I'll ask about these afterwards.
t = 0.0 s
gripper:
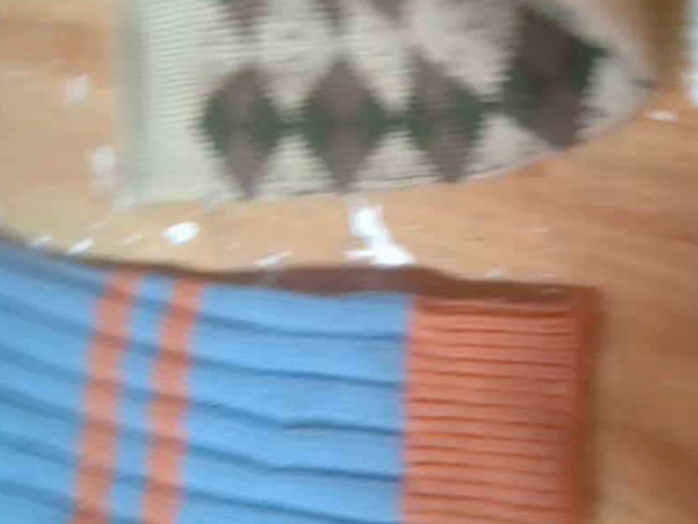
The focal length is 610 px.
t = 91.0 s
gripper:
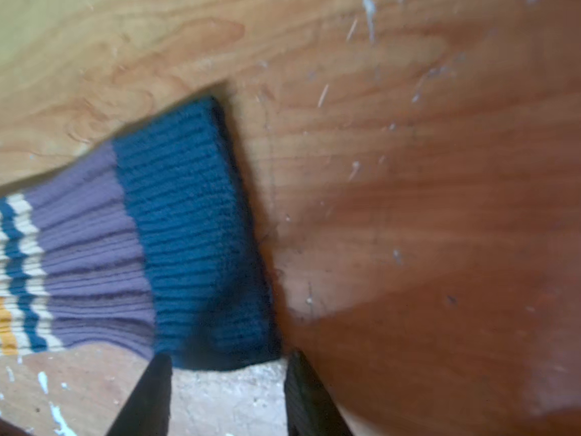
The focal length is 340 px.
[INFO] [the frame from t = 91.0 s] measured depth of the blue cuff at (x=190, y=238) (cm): 10
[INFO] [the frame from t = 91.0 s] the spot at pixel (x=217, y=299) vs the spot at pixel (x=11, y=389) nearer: spot at pixel (x=217, y=299)
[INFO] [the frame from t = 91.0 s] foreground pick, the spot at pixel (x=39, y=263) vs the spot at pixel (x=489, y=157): spot at pixel (x=489, y=157)
